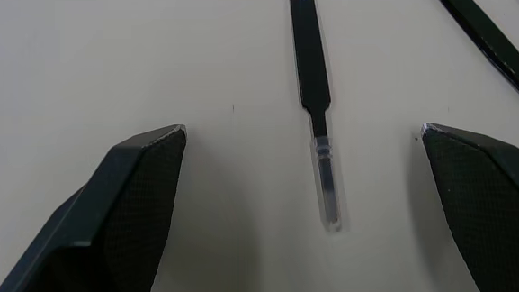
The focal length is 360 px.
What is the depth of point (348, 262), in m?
0.088
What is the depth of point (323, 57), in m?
0.117
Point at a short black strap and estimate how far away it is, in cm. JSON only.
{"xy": [469, 16], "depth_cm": 13.1}
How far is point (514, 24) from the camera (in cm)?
13.3
